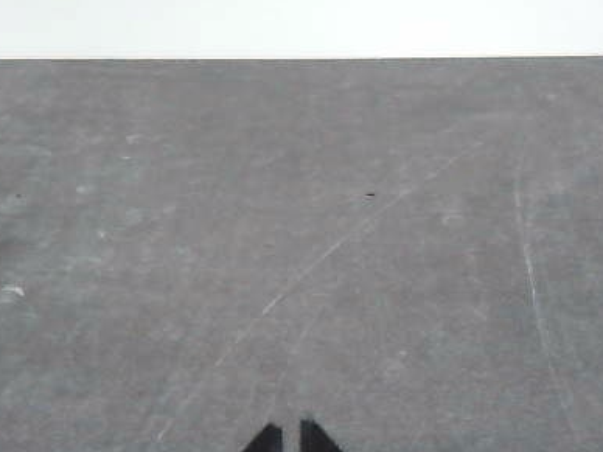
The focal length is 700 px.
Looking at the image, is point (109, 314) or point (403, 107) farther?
point (403, 107)

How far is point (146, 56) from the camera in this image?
0.688 metres

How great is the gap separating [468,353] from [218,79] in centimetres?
40.1

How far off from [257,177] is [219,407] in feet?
0.705

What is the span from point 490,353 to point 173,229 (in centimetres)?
19.4

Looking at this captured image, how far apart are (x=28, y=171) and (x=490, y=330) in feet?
1.048

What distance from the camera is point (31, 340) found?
12.59 inches

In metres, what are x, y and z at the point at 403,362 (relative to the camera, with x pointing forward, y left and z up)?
(0.311, -0.046, -0.061)

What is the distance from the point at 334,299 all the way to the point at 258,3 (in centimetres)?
40.3

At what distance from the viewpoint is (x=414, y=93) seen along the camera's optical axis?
614 millimetres

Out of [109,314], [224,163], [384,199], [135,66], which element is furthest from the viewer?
[135,66]

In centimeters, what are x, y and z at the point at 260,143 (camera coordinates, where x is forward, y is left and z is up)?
(51.7, 3.0, 6.0)

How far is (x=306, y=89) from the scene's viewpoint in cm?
61.9

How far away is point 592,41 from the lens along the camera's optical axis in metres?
0.694

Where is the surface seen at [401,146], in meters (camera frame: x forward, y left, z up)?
(0.517, -0.073, 0.057)

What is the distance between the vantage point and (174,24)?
2.213 feet

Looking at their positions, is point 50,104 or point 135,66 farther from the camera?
point 135,66

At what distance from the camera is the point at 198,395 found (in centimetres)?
29.1

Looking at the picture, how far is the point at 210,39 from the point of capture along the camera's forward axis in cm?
68.2

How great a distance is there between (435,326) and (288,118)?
273 mm

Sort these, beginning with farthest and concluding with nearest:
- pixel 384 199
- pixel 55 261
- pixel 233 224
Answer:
pixel 384 199
pixel 233 224
pixel 55 261

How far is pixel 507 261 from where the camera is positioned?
38.4 centimetres
